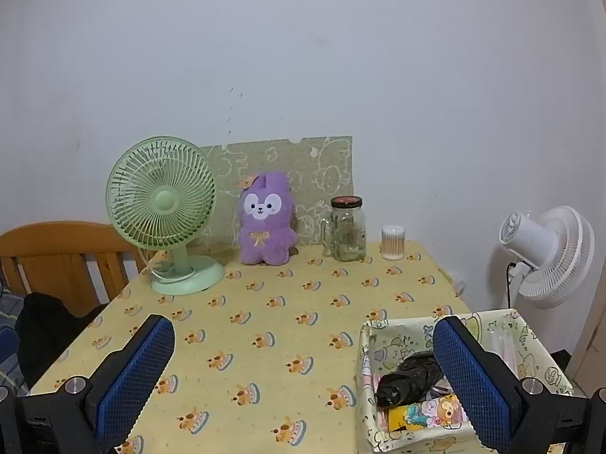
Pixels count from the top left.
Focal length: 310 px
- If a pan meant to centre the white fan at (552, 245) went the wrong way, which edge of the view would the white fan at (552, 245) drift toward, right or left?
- Right.
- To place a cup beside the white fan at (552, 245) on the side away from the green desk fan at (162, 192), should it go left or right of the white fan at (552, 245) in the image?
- Right.
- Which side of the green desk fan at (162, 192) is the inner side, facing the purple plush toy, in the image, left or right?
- Right.
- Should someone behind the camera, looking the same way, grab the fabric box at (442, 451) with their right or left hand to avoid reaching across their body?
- Right.
